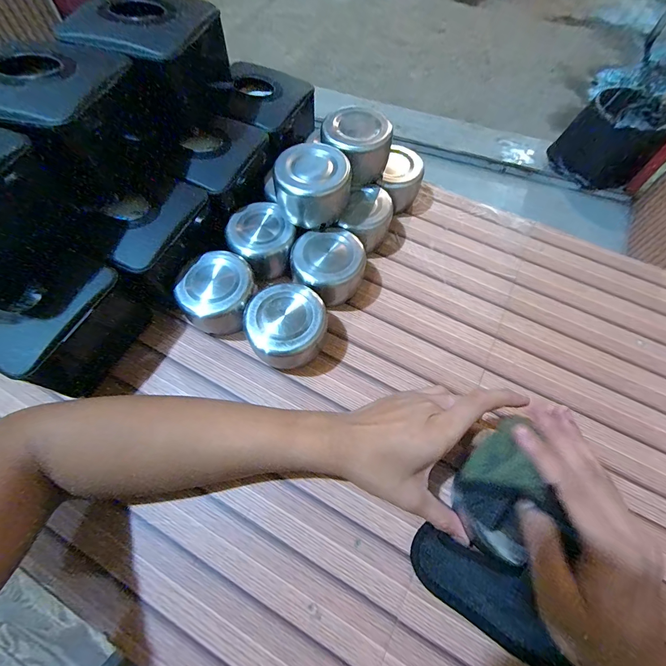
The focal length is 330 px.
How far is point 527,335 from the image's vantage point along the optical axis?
37.4 centimetres

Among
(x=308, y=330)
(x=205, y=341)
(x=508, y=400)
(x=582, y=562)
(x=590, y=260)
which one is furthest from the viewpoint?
(x=590, y=260)

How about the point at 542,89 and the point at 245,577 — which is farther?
the point at 542,89

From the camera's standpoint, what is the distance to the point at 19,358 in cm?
26.9

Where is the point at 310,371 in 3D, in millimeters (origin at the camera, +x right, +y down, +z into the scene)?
(-24, 41, 350)

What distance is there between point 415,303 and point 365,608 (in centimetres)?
29.7

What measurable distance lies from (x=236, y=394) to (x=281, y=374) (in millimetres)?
50

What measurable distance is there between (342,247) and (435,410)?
19.2 cm

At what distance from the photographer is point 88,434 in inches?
9.63

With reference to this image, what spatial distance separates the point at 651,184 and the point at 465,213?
1.521 m

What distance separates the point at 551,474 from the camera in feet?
0.739

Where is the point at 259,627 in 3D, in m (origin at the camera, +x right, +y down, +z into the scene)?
(-0.058, 0.231, 0.258)

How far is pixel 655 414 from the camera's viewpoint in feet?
1.109

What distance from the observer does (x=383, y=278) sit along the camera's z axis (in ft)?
1.333

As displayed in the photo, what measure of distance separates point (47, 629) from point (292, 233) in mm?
660

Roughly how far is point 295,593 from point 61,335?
0.288m

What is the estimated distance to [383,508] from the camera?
0.967ft

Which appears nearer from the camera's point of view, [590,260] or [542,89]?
[590,260]

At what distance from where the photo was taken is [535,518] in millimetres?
227

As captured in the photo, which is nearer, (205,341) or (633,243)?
(205,341)

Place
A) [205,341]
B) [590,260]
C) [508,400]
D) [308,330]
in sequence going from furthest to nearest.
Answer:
1. [590,260]
2. [205,341]
3. [308,330]
4. [508,400]

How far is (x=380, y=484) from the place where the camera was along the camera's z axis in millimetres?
260

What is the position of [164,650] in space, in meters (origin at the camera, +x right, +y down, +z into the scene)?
(-0.130, 0.244, 0.253)
